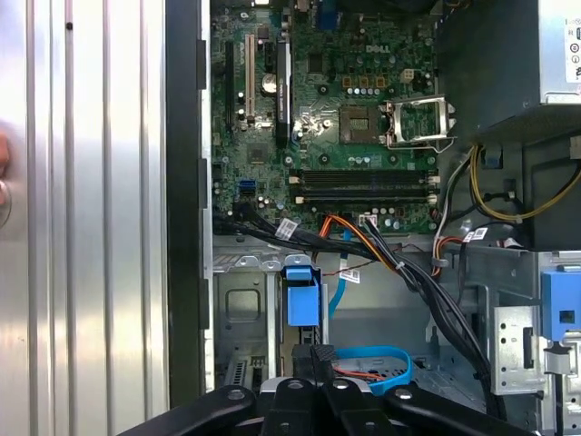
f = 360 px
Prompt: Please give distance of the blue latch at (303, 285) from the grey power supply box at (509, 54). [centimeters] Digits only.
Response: 25

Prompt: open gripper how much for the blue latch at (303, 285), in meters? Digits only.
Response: 0.02

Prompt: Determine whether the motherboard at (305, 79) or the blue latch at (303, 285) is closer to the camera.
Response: blue latch

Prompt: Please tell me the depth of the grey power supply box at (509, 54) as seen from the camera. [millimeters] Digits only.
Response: 285

